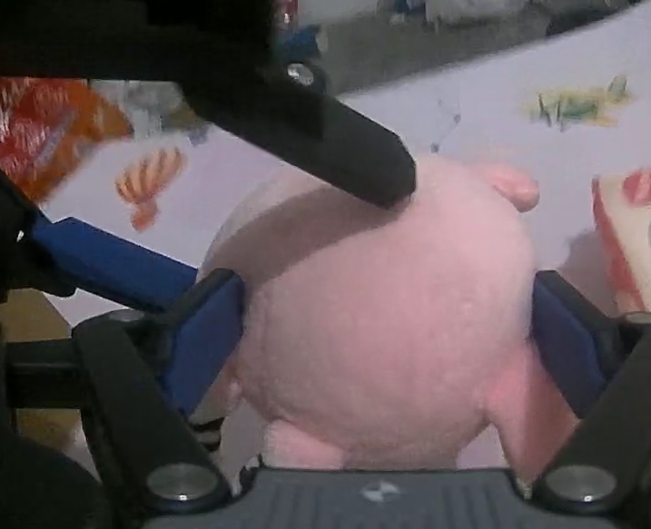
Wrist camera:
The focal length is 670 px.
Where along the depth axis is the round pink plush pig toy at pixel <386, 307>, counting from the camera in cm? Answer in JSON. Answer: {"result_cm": 12.4}
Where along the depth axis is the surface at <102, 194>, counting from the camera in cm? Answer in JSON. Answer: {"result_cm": 52.8}
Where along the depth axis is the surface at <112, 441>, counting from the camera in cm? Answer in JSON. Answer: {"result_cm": 6.9}
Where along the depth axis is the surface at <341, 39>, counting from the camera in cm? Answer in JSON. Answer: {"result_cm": 172.4}
